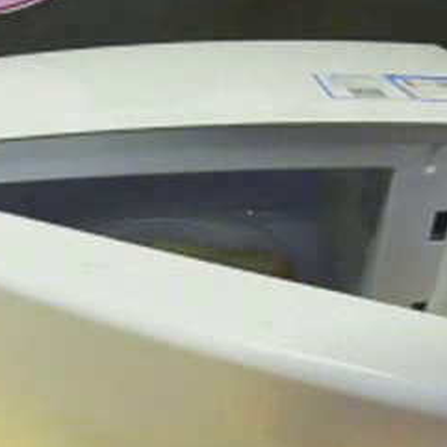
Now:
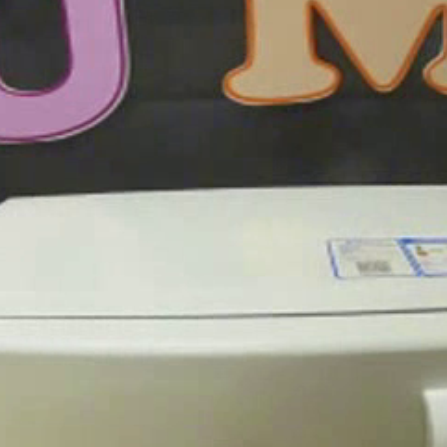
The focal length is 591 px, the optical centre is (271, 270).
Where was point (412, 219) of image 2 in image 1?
[392, 64]
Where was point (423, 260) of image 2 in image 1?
[414, 89]
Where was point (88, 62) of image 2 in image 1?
out of view
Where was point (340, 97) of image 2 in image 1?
out of view
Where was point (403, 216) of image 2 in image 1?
[382, 61]
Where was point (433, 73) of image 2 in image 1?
out of view
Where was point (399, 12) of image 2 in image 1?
out of view
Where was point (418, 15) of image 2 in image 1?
out of view
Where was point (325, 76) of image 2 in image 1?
out of view
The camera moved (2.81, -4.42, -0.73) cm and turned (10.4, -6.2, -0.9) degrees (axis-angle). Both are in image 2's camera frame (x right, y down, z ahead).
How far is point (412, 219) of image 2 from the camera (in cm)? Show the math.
Same point in image 1: (392, 64)
Lens distortion: too large to triangulate
Depth: about 37.7 cm
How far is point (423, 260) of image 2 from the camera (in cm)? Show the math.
Same point in image 1: (414, 89)
Lens distortion: too large to triangulate
Depth: about 30.6 cm
